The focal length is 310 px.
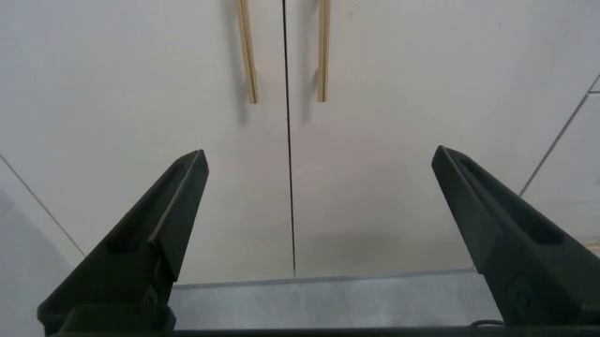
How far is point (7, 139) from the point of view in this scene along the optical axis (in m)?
0.36

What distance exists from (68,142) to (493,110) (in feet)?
1.75

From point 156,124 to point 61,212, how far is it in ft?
0.80

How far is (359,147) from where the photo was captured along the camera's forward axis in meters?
0.40

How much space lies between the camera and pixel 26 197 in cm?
42.6

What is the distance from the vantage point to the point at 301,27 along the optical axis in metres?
0.29

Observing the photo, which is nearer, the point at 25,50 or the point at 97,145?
the point at 25,50

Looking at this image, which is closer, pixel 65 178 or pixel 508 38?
pixel 508 38

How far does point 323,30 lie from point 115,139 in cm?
28.1

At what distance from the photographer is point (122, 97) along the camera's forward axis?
0.33 meters

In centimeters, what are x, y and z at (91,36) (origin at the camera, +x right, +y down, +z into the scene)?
(-20.1, -13.2, 28.8)

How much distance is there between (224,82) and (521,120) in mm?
379

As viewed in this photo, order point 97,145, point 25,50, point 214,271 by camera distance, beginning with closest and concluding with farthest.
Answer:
point 25,50 < point 97,145 < point 214,271

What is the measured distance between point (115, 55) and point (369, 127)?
29.3 centimetres

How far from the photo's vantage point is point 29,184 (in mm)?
412

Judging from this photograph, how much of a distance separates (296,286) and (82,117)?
1.947ft

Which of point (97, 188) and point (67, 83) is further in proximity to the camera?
point (97, 188)

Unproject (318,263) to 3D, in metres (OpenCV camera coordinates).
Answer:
(0.038, 0.184, 0.608)

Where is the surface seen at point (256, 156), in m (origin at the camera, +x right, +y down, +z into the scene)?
(-0.057, -0.021, 0.404)

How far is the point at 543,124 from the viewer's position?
1.308 feet

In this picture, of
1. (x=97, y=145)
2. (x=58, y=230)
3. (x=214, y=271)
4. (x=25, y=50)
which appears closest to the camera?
(x=25, y=50)

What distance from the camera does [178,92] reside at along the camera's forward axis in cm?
33.3

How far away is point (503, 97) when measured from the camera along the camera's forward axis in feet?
1.20
